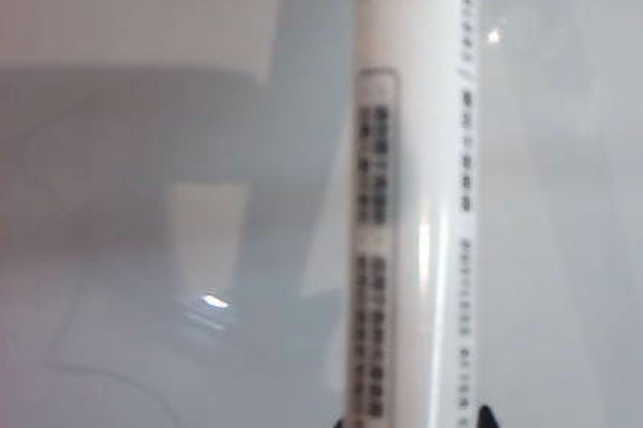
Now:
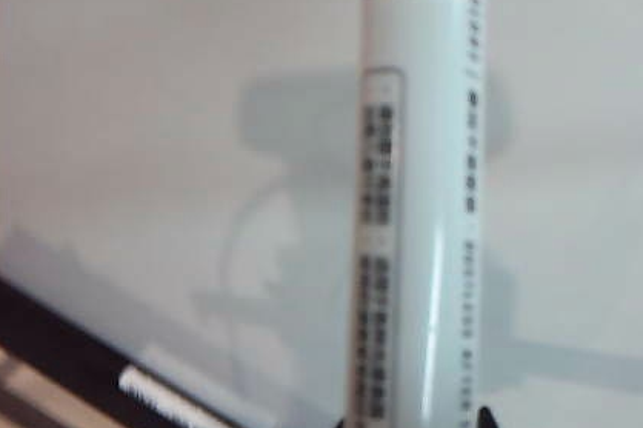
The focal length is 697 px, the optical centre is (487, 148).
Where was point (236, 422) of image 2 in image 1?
out of view
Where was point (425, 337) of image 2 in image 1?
moved
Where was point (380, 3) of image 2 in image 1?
moved
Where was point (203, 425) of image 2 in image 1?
out of view
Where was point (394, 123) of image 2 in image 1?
moved
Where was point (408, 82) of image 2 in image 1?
moved
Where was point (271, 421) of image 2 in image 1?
out of view
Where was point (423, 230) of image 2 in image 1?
moved
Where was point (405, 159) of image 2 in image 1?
moved
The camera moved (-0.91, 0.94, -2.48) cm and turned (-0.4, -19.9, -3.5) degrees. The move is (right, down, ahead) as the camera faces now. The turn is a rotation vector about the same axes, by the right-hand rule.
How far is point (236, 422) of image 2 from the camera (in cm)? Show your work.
Match in image 1: out of view, so can't triangulate
Depth by eye: about 46.3 cm
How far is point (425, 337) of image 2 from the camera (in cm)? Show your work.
Match in image 1: it moved, so can't triangulate
Depth by eye: about 7.7 cm
